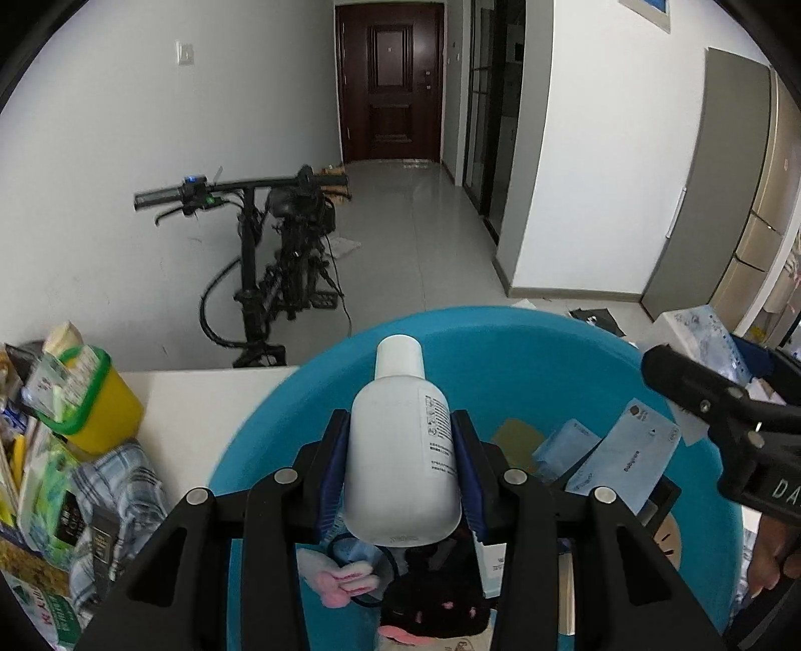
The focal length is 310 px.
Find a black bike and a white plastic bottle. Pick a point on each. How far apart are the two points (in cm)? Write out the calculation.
Black bike: at (281, 250), depth ≈ 97.4 cm
White plastic bottle: at (401, 450), depth ≈ 9.0 cm
Offset across the image ≈ 52.9 cm
Depth offset = 97.4 - 9.0 = 88.4 cm
Distance = √(offset across the image² + depth offset²) = √(52.9² + 88.4²) = 103.0 cm
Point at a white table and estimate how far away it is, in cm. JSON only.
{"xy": [199, 410], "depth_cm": 26.3}
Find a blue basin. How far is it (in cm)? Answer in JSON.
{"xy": [526, 360], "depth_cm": 21.1}
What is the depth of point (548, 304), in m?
1.508
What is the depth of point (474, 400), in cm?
22.3
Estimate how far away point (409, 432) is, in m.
0.095
